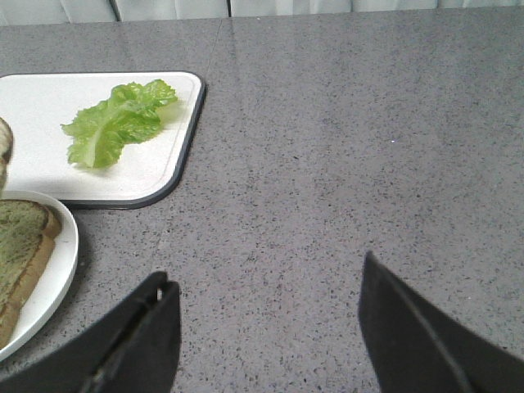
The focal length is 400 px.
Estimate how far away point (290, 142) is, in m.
0.44
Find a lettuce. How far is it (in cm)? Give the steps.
Position in the image: (124, 119)
Opposite edges: (68, 156), (170, 87)
Apparent size = sqrt((170 - 68)^2 + (156 - 87)^2) = 123 px
True size: about 14.1 cm
Depth = focal length * true size / apparent size = 400 * 14.1 / 123 = 45.9 cm
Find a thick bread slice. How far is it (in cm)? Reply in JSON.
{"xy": [29, 227], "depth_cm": 34.8}
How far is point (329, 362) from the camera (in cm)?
27.8
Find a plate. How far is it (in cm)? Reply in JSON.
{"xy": [53, 284], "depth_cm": 32.6}
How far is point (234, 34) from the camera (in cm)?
63.6
